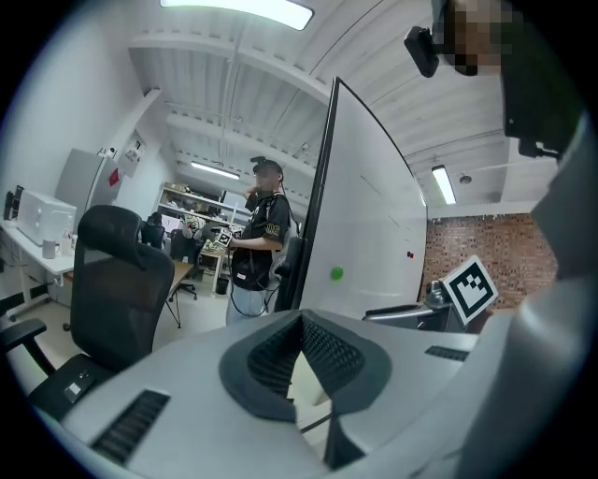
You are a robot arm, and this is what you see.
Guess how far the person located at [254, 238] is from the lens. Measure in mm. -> 879 millimeters or so.
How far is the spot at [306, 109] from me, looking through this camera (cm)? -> Somewhere near 161.2 centimeters.
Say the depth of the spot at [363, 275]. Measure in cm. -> 37.9 centimeters.
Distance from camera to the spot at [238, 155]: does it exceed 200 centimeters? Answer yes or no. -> Yes
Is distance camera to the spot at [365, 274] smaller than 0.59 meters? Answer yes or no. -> Yes
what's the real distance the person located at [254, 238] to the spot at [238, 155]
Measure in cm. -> Close to 314.7 centimeters.
